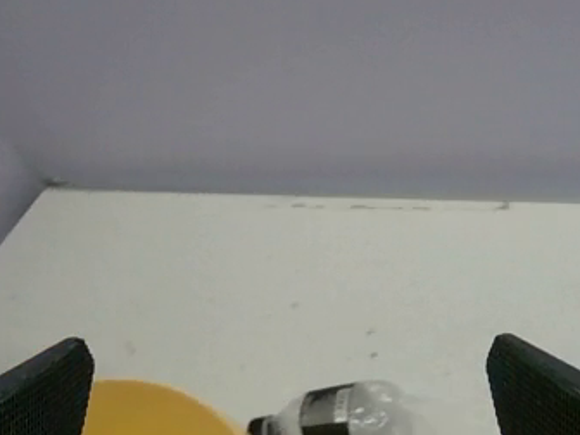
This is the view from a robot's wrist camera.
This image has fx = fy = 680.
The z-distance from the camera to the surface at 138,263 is 81.1 cm.
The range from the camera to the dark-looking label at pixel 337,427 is 50.8 cm.
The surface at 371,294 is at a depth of 66.9 cm.
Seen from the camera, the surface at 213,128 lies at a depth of 82.8 cm.
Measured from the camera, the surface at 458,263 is 66.7 cm away.
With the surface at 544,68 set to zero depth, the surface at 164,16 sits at 10.8 cm.
